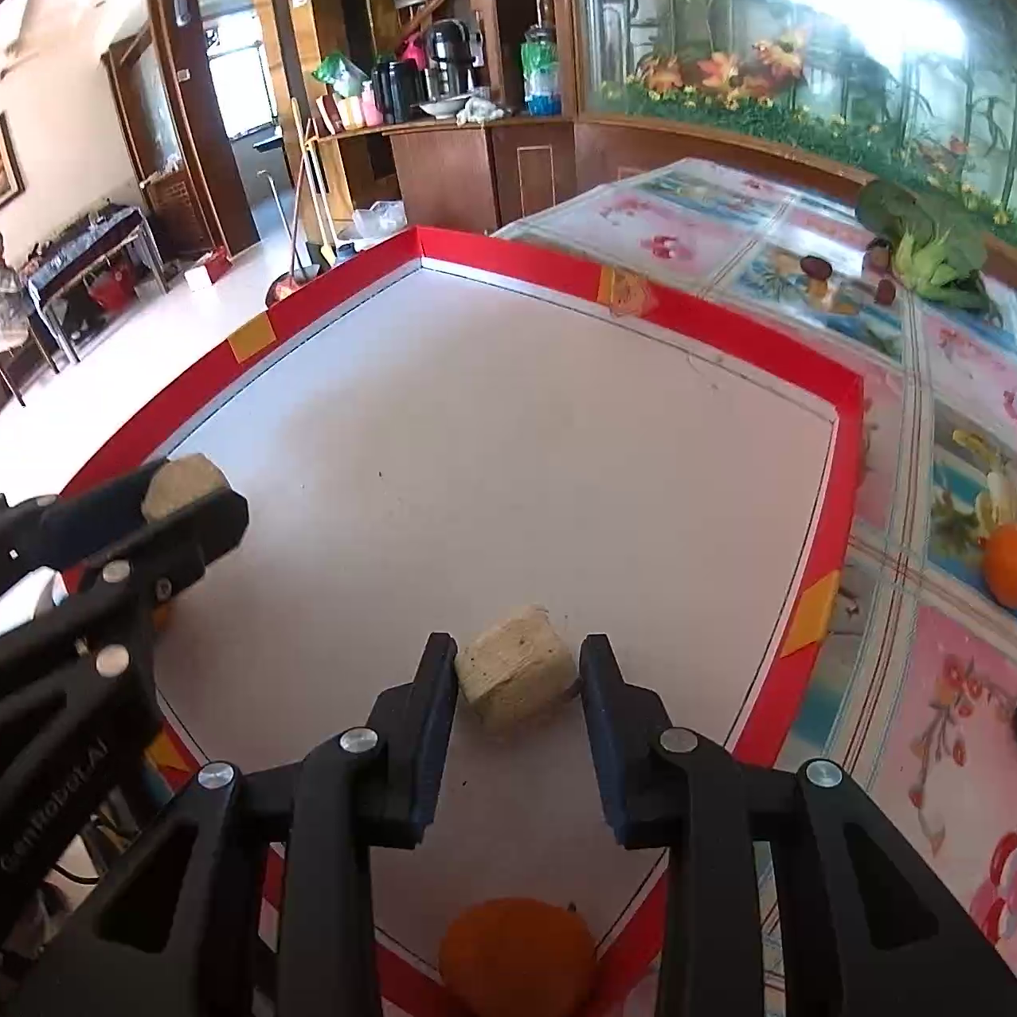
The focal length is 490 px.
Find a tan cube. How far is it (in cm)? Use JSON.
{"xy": [516, 675], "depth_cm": 10.4}
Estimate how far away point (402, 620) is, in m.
0.141
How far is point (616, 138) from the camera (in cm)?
102.6
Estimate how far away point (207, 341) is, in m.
1.878
